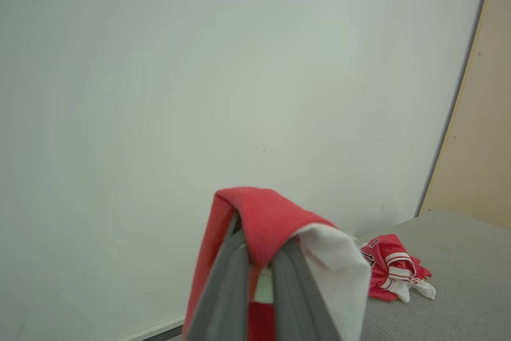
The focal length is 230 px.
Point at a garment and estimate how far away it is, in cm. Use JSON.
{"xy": [399, 275], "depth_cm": 49.1}
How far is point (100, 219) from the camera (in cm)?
51.6
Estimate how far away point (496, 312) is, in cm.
46.8
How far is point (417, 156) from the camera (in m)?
1.348
